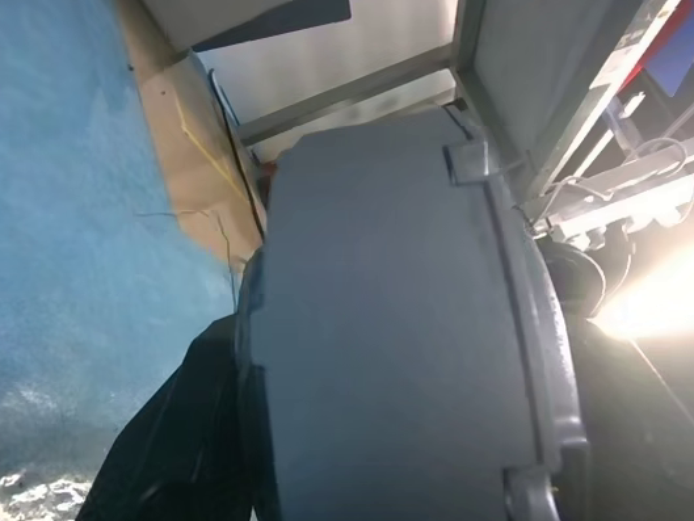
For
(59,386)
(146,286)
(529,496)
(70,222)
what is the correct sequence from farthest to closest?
1. (146,286)
2. (70,222)
3. (59,386)
4. (529,496)

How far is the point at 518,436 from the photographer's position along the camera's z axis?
0.058 metres

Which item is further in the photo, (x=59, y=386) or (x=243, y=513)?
(x=59, y=386)

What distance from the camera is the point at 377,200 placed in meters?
0.070

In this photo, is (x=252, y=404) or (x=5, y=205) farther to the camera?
(x=5, y=205)

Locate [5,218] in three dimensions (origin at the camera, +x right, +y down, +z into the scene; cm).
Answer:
(-11.8, -1.5, 17.4)

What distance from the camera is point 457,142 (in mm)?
74

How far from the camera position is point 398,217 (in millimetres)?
68

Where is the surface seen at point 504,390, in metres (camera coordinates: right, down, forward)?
(0.018, 0.015, 0.059)

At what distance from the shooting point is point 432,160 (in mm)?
73

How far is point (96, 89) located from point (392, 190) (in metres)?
0.295

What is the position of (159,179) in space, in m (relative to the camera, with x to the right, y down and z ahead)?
(-0.130, -0.056, 0.356)

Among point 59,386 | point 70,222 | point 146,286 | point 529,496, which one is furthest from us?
point 146,286

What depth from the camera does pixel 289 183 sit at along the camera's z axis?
7.3 centimetres

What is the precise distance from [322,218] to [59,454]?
13.1 cm

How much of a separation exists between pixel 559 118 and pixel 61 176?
586mm

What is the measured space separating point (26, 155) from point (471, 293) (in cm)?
20.7

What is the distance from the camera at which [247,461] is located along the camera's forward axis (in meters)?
0.070

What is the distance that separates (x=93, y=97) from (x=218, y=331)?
269 mm

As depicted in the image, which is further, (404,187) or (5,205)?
(5,205)

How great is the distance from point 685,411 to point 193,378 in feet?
0.210

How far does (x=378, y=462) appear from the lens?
5.8 cm

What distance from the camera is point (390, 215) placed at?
6.8 centimetres
